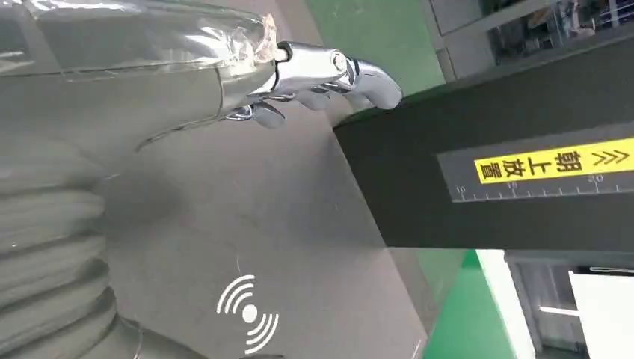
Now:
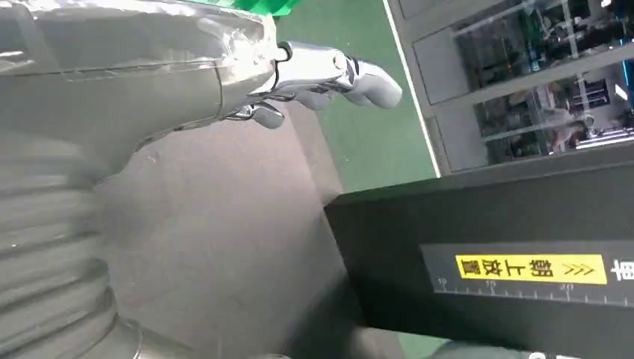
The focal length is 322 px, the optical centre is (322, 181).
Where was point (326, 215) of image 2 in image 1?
[336, 136]
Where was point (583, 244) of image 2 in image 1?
[618, 127]
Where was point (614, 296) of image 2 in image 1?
out of view
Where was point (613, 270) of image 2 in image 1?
out of view
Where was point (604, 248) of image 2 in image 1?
out of view
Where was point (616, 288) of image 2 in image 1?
out of view
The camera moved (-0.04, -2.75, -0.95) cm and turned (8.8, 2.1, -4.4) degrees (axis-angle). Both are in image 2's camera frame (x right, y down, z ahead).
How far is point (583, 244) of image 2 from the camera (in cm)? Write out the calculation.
In image 1: (618, 127)
Lens distortion: small
With the camera's turn undone = (618, 127) rotated by (-8.8, -2.1, 4.4) degrees = (596, 199)
Shift in y = 199 - 244 = -45 px
Pixels from centre = 199 - 181 = 18 px
Depth = (focal length * move down - pixels from centre * move ahead) / shift = (322 * (-2.75) - 18 * (-0.95)) / (-45) = (-885.5 - (-17.1)) / (-45) = -868.4 / (-45) = 19.3 cm
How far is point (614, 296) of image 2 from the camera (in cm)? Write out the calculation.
In image 1: out of view, so can't triangulate
Depth by eye: about 18.7 cm
